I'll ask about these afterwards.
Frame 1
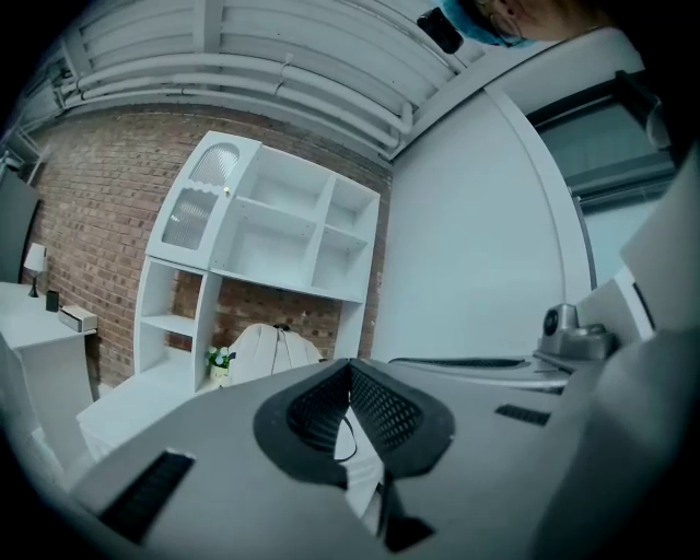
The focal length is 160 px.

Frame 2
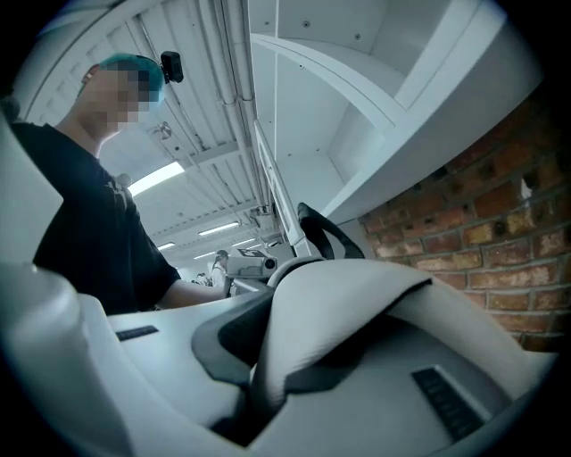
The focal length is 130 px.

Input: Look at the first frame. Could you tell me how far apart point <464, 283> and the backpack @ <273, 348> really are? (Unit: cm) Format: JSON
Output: {"estimate_cm": 83.8}
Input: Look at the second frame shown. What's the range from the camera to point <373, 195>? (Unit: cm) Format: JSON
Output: {"estimate_cm": 20.3}
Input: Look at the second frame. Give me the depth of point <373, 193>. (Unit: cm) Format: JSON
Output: {"estimate_cm": 18.8}
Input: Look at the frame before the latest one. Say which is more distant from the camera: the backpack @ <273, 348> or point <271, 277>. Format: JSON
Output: {"estimate": "point <271, 277>"}
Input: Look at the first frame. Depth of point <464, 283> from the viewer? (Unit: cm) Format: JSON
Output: {"estimate_cm": 66.9}
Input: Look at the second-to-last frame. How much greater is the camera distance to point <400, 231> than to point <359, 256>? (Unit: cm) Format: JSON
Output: {"estimate_cm": 25.0}
